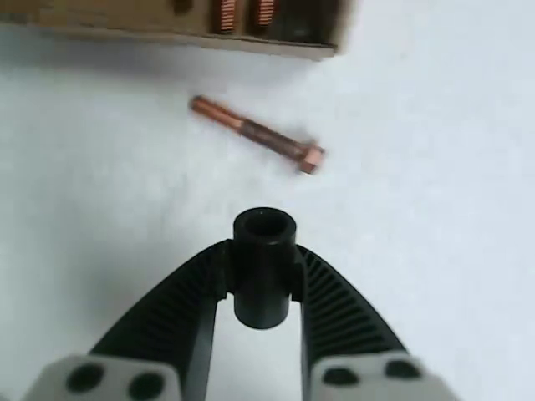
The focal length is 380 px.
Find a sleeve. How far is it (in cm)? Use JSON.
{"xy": [263, 280], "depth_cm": 12.2}
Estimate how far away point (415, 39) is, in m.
0.18
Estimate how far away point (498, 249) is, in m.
0.21
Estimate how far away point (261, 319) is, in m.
0.13
